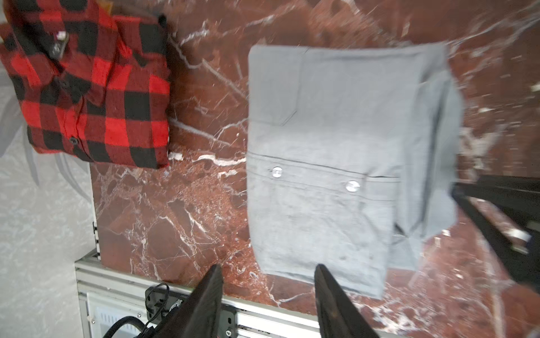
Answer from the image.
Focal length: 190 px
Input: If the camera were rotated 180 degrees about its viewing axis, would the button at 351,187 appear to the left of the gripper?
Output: Yes.
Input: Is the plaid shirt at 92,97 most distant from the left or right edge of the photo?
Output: Right.
